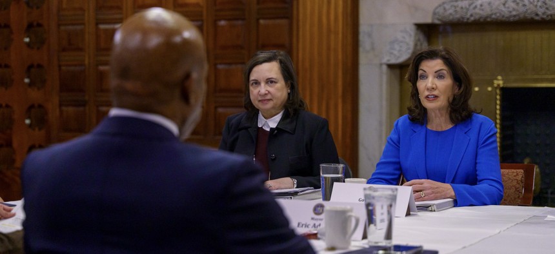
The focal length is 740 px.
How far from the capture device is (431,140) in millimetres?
3436

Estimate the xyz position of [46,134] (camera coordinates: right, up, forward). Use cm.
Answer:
(-224, -7, 718)

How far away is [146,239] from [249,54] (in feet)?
18.0

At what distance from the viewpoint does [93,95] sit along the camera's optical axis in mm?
7051

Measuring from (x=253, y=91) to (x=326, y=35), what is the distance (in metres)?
2.59

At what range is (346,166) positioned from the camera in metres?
3.81

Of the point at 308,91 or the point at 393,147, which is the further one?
the point at 308,91

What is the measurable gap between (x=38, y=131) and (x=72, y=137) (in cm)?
41

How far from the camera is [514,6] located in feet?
19.0

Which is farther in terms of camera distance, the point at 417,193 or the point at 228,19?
the point at 228,19

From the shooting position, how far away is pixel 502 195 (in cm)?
321

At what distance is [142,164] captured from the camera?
1229 millimetres

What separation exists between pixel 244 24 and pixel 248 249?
18.1ft

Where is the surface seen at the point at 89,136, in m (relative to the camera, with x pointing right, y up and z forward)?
(-0.34, -0.02, 1.32)

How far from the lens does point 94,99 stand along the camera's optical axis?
23.1 ft

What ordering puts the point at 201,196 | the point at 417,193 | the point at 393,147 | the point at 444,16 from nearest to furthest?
the point at 201,196 → the point at 417,193 → the point at 393,147 → the point at 444,16

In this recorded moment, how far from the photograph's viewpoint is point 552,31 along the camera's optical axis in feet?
19.4

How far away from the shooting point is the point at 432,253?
6.01 ft

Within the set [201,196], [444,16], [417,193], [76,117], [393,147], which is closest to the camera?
[201,196]

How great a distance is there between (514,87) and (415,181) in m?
3.48

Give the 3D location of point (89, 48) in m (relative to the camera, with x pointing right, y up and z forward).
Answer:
(-1.79, 0.75, 7.04)

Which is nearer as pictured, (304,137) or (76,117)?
(304,137)

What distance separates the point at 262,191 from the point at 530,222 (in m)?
1.60
